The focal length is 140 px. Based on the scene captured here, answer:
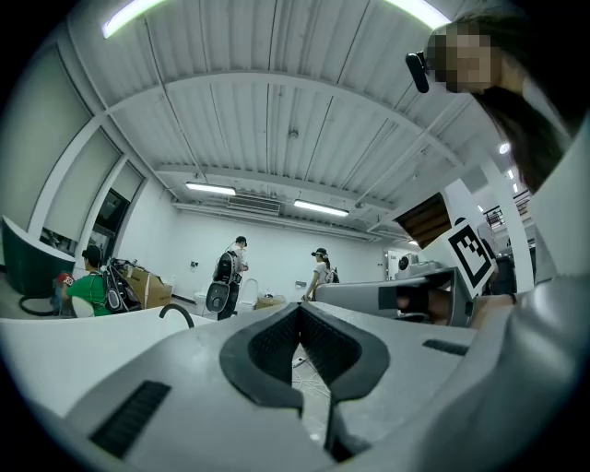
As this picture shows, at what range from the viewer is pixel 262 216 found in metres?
3.69

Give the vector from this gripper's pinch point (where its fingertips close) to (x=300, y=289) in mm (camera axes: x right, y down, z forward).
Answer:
(102, 1498, 3600)

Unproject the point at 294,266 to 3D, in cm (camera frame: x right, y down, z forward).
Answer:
(-4.5, 95.3, 387.7)

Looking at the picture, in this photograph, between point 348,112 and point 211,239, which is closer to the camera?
point 348,112

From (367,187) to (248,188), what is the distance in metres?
2.71

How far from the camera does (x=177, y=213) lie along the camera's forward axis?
364.5 cm

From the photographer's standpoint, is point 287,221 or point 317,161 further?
point 287,221

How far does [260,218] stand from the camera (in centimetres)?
377.2

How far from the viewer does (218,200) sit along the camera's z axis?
3699 millimetres

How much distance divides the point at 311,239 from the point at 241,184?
2.46 meters

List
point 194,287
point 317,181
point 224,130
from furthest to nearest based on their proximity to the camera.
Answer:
point 194,287 → point 317,181 → point 224,130

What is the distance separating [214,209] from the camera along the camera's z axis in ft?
11.48

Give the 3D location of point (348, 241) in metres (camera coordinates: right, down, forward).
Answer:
(1.734, 0.253, 4.397)

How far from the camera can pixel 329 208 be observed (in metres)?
2.93

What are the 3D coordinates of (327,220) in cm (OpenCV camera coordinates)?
(99.3, -39.7, 429.3)

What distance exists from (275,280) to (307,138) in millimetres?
3359

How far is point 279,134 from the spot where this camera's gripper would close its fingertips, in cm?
231.8

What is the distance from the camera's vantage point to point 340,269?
407.4cm

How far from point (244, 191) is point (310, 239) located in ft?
7.54

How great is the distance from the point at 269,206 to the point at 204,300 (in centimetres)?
267.8

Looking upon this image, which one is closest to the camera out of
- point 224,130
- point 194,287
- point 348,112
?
point 348,112

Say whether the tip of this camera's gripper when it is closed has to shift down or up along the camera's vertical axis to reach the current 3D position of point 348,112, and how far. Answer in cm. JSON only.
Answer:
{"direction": "up", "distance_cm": 159.3}

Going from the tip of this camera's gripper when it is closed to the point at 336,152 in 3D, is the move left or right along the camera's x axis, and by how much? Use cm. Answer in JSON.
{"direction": "right", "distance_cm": 63.7}

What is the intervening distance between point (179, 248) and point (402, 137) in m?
5.67

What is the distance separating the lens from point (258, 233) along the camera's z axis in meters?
3.99

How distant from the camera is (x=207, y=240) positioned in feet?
12.02
